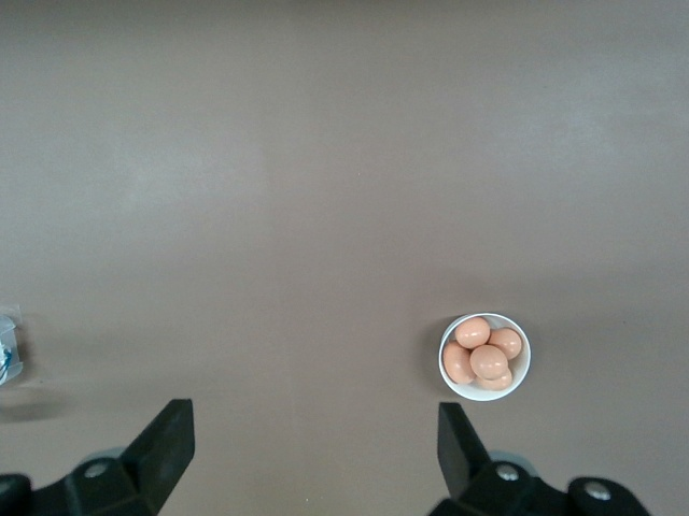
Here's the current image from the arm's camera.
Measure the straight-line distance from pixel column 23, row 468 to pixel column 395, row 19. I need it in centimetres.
about 83.3 cm

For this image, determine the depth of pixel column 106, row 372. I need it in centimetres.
about 60.0 cm

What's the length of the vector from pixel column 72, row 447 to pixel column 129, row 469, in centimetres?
about 65.2 cm

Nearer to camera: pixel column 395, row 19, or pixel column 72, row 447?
pixel column 395, row 19

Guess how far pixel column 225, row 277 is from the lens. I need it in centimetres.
about 57.7 cm

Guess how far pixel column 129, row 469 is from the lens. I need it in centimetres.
about 11.2 cm

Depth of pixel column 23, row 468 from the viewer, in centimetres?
about 62.0 cm

